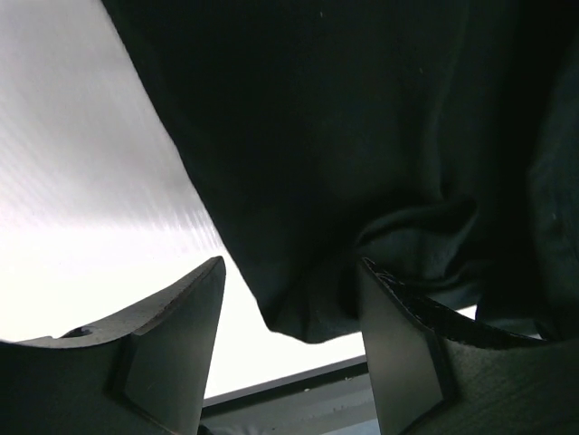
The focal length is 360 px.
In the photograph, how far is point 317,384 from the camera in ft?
1.041

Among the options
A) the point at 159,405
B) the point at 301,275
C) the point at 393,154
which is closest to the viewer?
the point at 159,405

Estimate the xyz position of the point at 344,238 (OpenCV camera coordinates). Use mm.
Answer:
(25, 7, 166)

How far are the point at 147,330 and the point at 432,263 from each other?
140mm

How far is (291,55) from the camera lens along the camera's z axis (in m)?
0.109

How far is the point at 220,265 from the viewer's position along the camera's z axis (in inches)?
5.57

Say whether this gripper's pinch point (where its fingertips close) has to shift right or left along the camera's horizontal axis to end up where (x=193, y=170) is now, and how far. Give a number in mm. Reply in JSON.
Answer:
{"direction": "left", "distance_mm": 35}

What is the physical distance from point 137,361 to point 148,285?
11.9 centimetres

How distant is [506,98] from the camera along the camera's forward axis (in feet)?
0.435

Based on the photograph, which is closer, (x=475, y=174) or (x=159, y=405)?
(x=159, y=405)

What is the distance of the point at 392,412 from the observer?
3.72 inches

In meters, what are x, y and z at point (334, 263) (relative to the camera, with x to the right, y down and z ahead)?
(0.021, 0.019, 0.173)

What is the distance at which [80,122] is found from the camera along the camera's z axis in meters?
0.115

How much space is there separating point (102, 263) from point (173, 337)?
94 mm

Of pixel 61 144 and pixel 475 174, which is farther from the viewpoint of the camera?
pixel 475 174

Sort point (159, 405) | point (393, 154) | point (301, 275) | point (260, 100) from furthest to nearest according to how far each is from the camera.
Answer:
point (301, 275) > point (393, 154) > point (260, 100) > point (159, 405)

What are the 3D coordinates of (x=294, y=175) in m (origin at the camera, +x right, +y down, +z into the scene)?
(0.001, -0.019, 0.138)

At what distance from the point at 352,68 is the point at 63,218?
0.123 meters

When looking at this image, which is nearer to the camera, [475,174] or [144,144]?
[144,144]

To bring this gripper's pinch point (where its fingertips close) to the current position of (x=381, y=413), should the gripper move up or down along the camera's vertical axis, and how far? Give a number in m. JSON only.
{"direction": "down", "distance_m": 0.041}

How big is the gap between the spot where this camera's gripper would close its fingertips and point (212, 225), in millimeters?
38

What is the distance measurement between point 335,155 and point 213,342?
0.271ft

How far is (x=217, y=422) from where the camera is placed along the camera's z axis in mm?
325

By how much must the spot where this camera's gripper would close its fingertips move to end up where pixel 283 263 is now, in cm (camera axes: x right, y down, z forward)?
(-0.2, 0.3, 2.7)

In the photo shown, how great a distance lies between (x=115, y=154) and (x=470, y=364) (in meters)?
0.124

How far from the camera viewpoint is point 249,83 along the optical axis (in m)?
0.112

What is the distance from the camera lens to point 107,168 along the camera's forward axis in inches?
5.06
